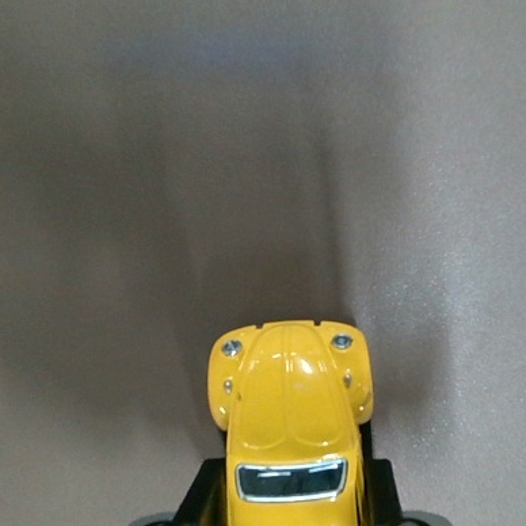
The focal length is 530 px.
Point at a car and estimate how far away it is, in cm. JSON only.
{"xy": [292, 401], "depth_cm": 13.6}
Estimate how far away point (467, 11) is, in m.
0.14
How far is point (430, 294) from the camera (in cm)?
15.9
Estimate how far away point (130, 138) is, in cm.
15.1
